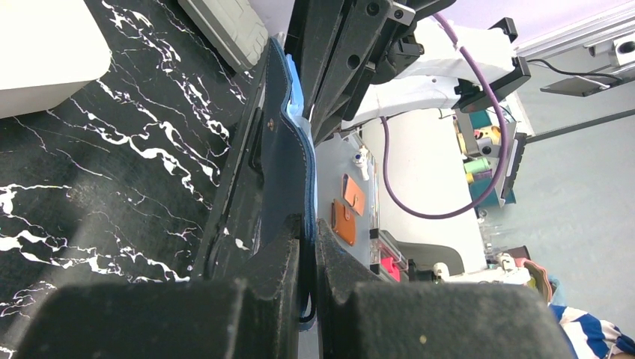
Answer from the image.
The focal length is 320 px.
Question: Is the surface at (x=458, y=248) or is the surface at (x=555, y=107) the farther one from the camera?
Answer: The surface at (x=555, y=107).

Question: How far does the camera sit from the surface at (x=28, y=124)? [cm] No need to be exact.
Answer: 28 centimeters.

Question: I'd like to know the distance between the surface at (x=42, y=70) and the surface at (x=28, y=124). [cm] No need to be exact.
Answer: 8 centimeters.

